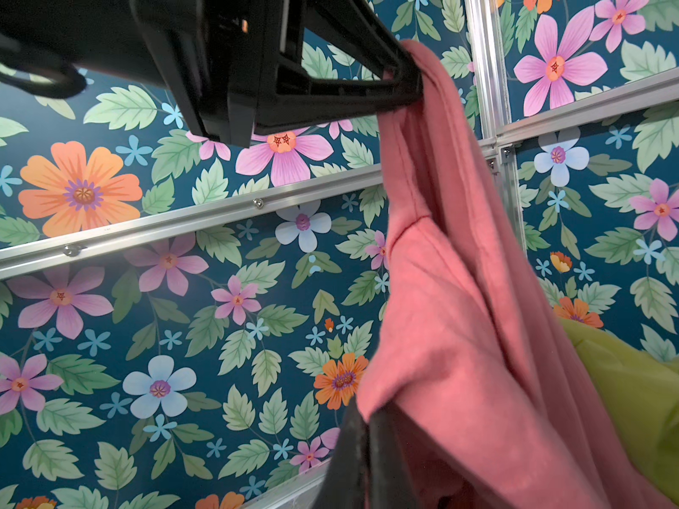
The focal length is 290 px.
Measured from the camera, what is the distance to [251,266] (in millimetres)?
449

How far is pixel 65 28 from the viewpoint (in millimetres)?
85

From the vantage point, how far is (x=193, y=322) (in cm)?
44.1

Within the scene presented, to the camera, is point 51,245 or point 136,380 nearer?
point 51,245

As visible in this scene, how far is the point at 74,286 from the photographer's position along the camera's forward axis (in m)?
0.397

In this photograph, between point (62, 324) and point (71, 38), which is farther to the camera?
point (62, 324)

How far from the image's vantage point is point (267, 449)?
49.2cm

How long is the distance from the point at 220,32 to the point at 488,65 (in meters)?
0.534

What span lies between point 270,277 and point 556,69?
0.513 meters

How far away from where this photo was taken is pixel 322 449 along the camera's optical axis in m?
0.516

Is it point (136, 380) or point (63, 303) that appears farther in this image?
point (136, 380)

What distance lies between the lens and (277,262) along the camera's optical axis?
45.8 centimetres

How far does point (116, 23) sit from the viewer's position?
0.280 feet

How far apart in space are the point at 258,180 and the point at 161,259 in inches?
6.57

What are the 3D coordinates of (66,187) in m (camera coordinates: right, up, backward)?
(-0.331, 0.077, -0.379)

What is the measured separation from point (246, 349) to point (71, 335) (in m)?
0.214

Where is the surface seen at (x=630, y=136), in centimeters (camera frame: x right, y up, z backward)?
(36.5, 13.9, -32.2)

